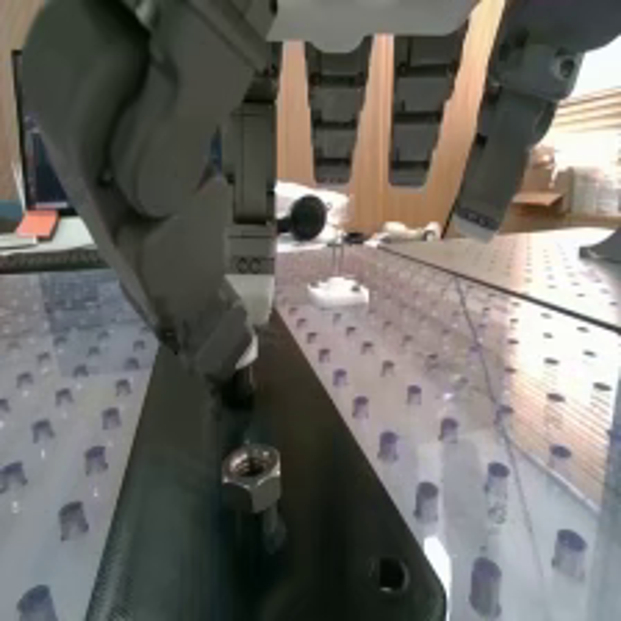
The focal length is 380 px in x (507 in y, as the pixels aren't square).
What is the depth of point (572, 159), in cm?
272.8
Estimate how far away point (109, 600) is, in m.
0.076
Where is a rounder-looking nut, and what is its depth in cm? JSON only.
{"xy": [256, 489], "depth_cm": 8.0}
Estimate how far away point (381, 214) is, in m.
2.891
